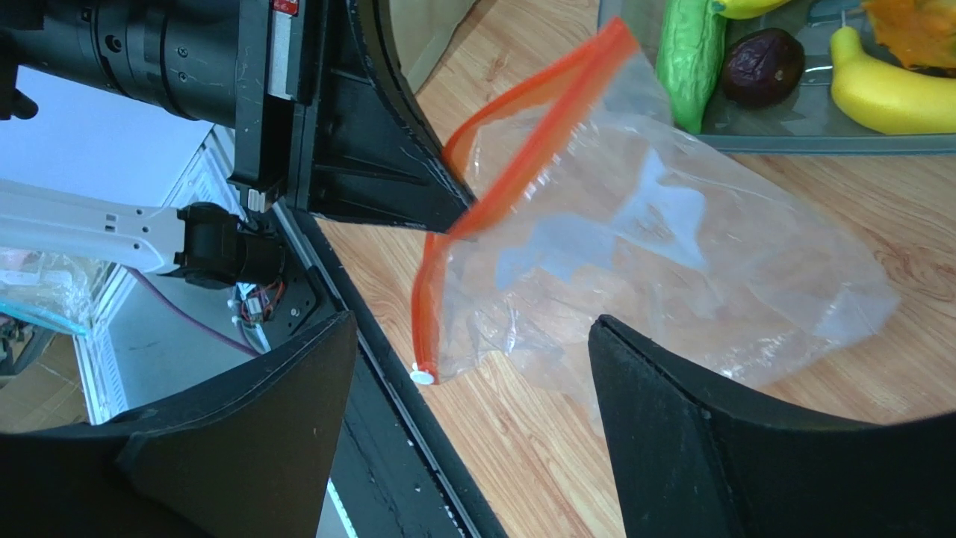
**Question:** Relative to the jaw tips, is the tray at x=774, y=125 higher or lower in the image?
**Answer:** higher

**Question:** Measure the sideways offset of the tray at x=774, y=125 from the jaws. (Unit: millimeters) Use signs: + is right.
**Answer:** 225

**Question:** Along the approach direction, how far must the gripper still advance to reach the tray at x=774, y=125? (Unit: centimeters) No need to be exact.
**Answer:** 23

